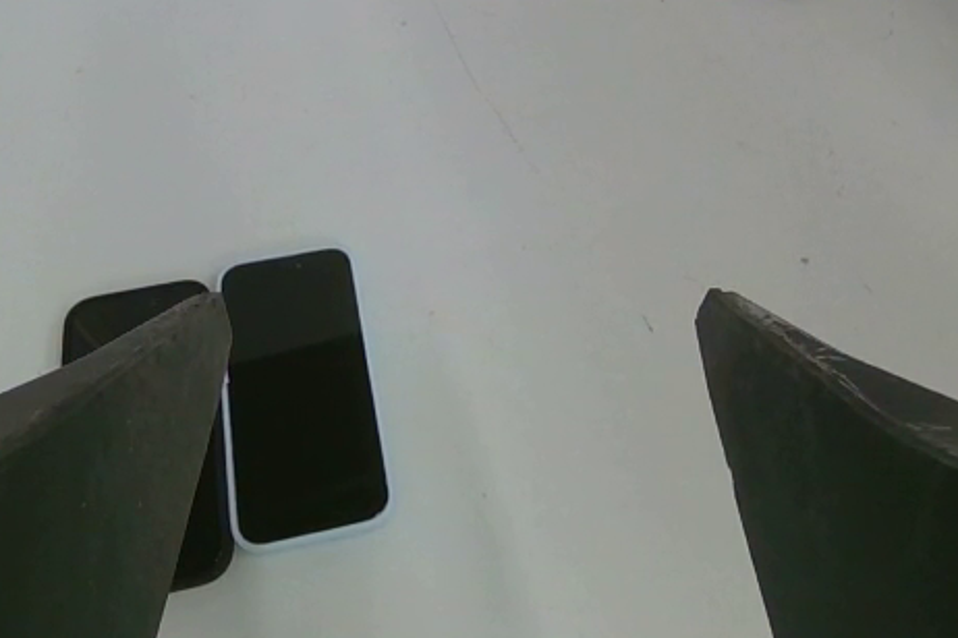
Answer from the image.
my fingertips and the phone at [307, 481]: how far apart?
Answer: 265 mm
